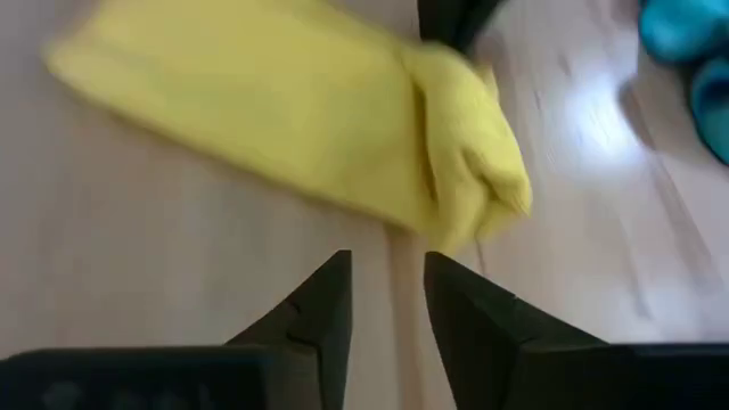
Is the spot at x=221, y=341 farther from the camera than the spot at x=530, y=27? Yes or no? Answer: no
What is the depth value of the spot at x=574, y=288, in cm? Answer: ~17.6 centimetres
Range to the spot at x=650, y=259, in cm? Answer: ~19.2 centimetres
Between the spot at x=195, y=309 and the spot at x=18, y=211, how far is it, in cm? Answer: ~7.6 centimetres
How far away does the spot at x=195, y=309 sit from the point where this was shot, in cm? Answer: ~13.8 centimetres
